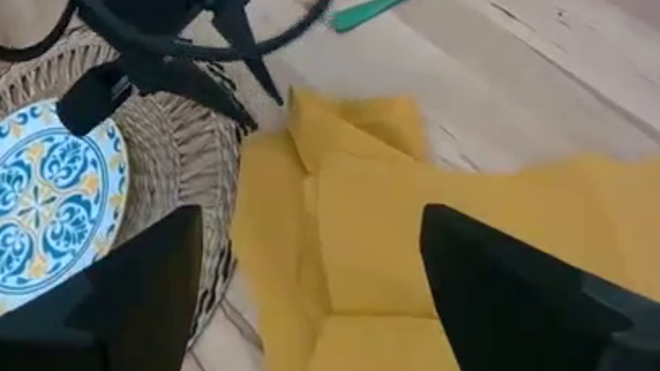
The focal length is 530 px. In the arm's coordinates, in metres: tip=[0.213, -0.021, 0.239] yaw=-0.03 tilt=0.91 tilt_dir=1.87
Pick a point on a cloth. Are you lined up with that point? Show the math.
Cloth: pixel (342, 179)
Spot straight below the gripper: (435, 346)
Offset right in the picture ≈ -0.047 m
Offset up in the picture ≈ 0.112 m
Picture right, in the arm's axes = (cos(yaw), sin(yaw)) = (cos(-0.03), sin(-0.03)) = (1.000, -0.030)
Picture up, in the arm's axes = (-sin(yaw), cos(yaw)) = (0.030, 1.000)
Move = offset right * picture right + offset up * picture up = -0.047 * (1.000, -0.030) + 0.112 * (0.030, 1.000) = (-0.044, 0.113) m
New position = tip + move = (0.213, -0.021) + (-0.044, 0.113) = (0.169, 0.092) m
Distance to move = sqrt((-0.044)^2 + 0.113^2) = 0.121 m
Lined up (within 0.02 m)? 0.121 >= 0.02, so no
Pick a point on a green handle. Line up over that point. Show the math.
Green handle: pixel (346, 18)
Spot straight below the gripper: (435, 346)
Offset right in the picture ≈ -0.036 m
Offset up in the picture ≈ 0.257 m
Picture right, in the arm's axes = (cos(yaw), sin(yaw)) = (cos(-0.03), sin(-0.03)) = (1.000, -0.030)
Picture up, in the arm's axes = (-sin(yaw), cos(yaw)) = (0.030, 1.000)
Move = offset right * picture right + offset up * picture up = -0.036 * (1.000, -0.030) + 0.257 * (0.030, 1.000) = (-0.028, 0.258) m
New position = tip + move = (0.213, -0.021) + (-0.028, 0.258) = (0.185, 0.237) m
Distance to move = sqrt((-0.028)^2 + 0.258^2) = 0.260 m
Already lined up (within 0.02 m)? 0.260 >= 0.02, so no
